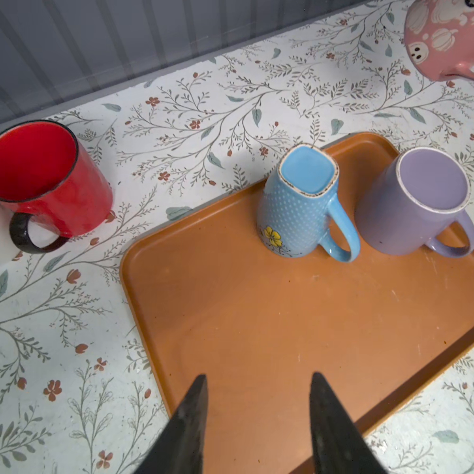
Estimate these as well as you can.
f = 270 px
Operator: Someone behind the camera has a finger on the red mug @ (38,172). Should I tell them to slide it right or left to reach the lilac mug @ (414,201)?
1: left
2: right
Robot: 2
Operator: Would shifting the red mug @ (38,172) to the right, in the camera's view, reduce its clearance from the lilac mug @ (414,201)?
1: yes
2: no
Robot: 1
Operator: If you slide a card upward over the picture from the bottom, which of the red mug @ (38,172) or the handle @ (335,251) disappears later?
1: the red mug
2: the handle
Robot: 1
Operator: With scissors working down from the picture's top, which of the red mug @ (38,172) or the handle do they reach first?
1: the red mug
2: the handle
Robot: 1
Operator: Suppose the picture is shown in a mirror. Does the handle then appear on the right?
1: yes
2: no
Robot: 2
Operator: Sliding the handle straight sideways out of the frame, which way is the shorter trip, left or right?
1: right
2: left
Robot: 1
